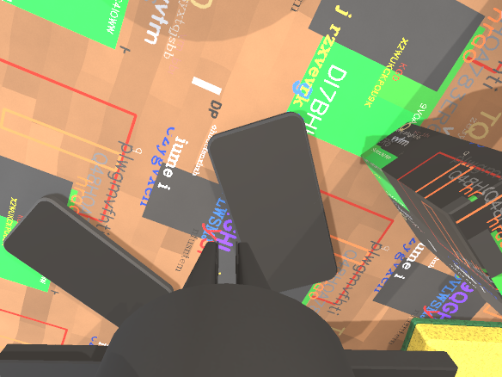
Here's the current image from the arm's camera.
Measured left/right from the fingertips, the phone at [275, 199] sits 3.8 centimeters to the right.
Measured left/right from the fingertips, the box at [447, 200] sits 10.8 centimeters to the right.
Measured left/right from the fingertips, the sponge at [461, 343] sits 20.8 centimeters to the right.
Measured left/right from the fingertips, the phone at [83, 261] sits 12.4 centimeters to the left.
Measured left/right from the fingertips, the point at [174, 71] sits 3.8 centimeters to the left.
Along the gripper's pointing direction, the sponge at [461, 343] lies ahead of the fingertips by 7.9 centimeters.
